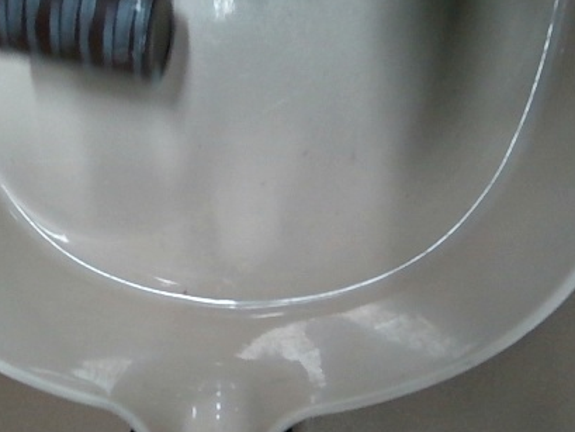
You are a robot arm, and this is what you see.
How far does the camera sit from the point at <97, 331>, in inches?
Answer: About 6.8 in from the camera.
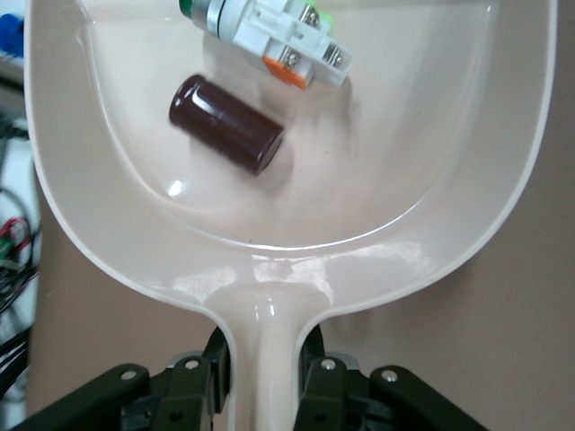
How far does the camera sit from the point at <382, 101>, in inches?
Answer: About 7.9 in from the camera.
